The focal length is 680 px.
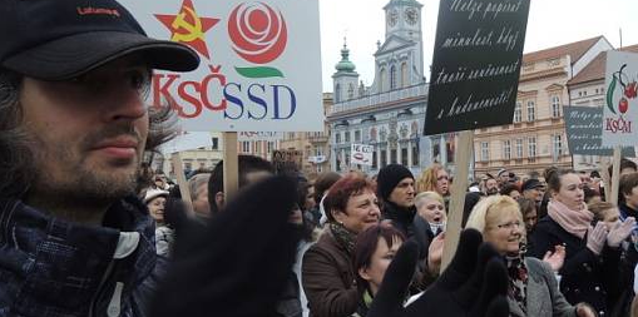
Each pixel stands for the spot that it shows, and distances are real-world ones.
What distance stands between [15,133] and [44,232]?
0.77 ft

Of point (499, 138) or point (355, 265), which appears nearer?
point (355, 265)

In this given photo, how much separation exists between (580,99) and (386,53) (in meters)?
30.1

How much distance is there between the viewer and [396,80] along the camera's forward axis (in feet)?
249

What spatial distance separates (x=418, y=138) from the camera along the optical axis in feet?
229

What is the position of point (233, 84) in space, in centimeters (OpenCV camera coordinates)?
(-55, -48, 443)

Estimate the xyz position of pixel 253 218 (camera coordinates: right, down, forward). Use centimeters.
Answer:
(-8, 8, 85)

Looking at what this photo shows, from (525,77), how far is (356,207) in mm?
54650

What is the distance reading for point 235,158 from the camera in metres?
3.62

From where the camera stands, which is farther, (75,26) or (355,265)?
(355,265)

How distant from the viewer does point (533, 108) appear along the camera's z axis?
55.3m

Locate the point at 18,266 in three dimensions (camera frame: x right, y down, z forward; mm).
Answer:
(-487, 175, 1131)

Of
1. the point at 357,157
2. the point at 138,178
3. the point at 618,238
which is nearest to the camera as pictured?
the point at 138,178

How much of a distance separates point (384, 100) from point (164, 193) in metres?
71.2

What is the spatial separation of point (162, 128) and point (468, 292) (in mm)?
1006

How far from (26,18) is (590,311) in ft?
10.6

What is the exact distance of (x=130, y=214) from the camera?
54.8 inches

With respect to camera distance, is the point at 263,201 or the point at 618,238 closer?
the point at 263,201

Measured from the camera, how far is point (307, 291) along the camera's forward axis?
3.63 metres

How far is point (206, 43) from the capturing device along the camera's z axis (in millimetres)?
4449

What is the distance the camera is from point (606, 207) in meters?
5.80

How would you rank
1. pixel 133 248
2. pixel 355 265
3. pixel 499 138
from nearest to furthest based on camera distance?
pixel 133 248 < pixel 355 265 < pixel 499 138
